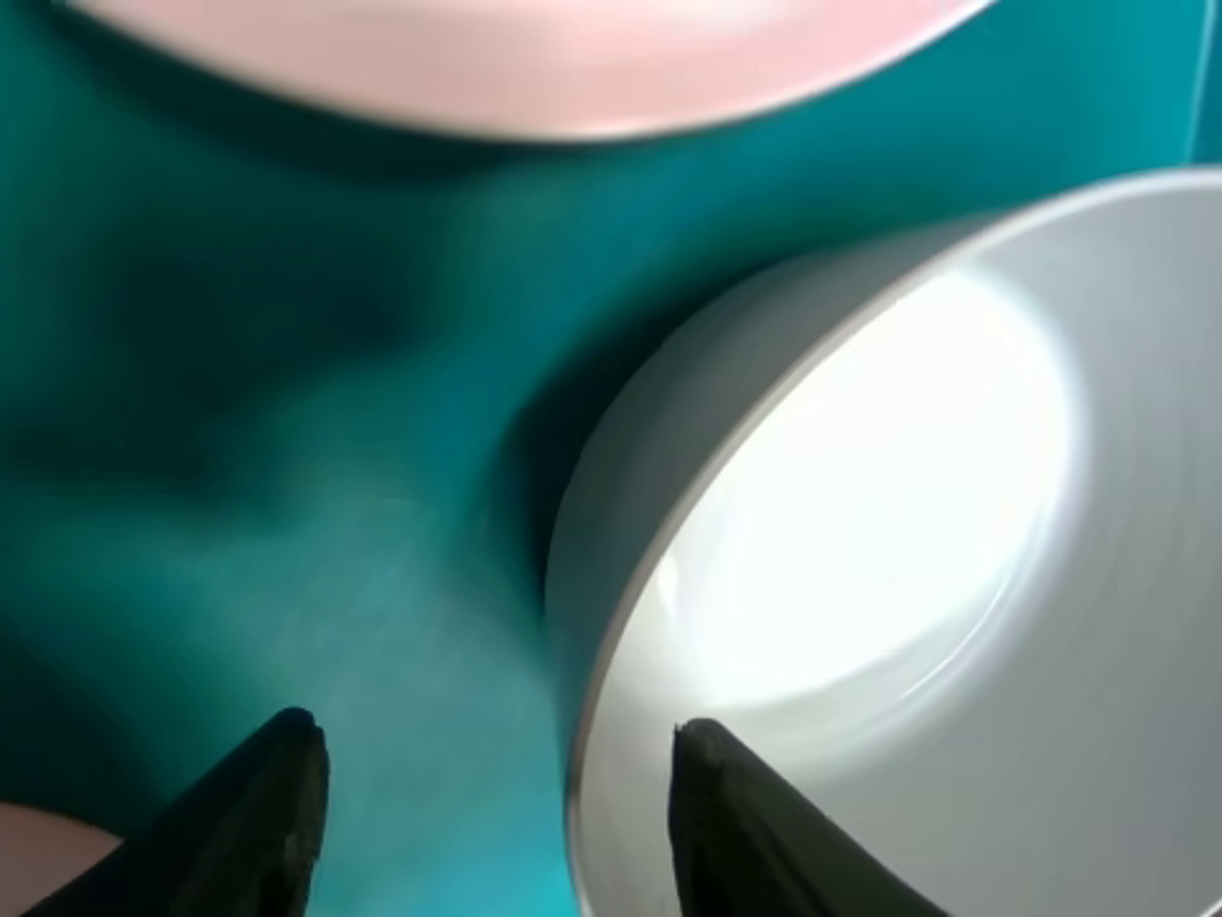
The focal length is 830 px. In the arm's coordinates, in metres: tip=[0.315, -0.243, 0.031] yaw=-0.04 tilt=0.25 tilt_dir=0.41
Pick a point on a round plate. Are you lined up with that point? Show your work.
Round plate: at (484, 67)
Spot straight below the gripper: (447, 610)
Gap right in the image: about 0.003 m
Gap up in the image: about 0.074 m
Image right, in the arm's axes = (cos(yaw), sin(yaw)) = (cos(-0.04), sin(-0.04)) = (0.999, -0.040)
Image up, in the arm's axes = (-sin(yaw), cos(yaw)) = (0.040, 0.999)
Move = gap right * image right + gap up * image up = 0.003 * (0.999, -0.040) + 0.074 * (0.040, 0.999) = (0.006, 0.074) m
Goal = tip + move = (0.315, -0.243) + (0.006, 0.074) = (0.321, -0.169) m
Distance to move = sqrt(0.006^2 + 0.074^2) = 0.074 m
Lined up (within 0.02 m)? 0.074 >= 0.02, so no
